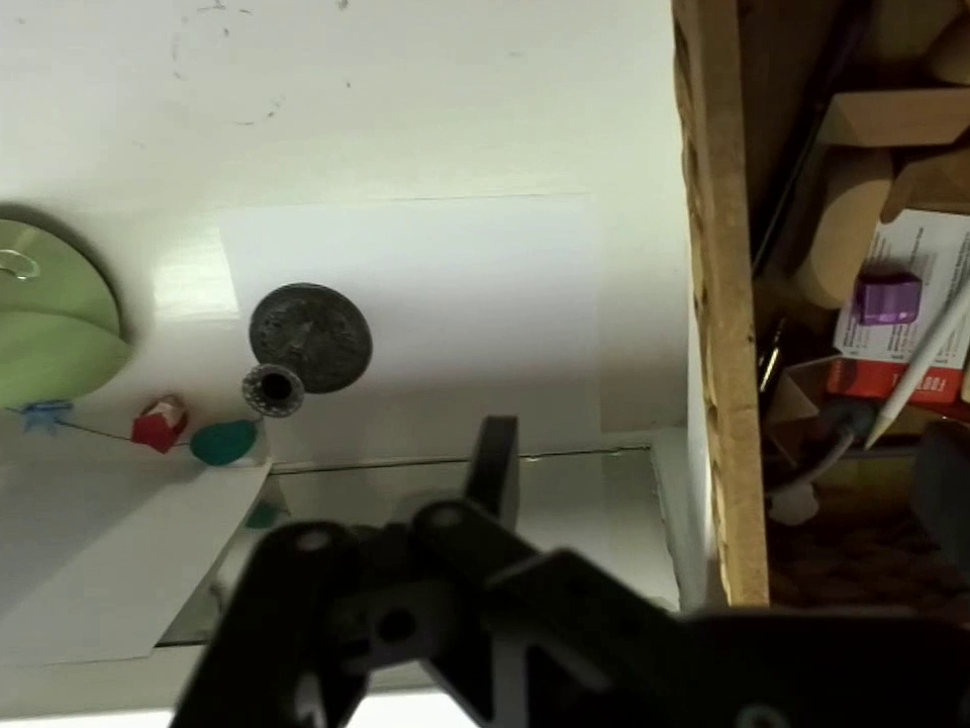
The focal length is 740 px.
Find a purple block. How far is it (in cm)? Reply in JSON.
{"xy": [885, 304], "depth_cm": 31.6}
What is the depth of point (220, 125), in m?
0.514
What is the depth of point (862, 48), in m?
0.291
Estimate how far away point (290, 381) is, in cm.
51.3
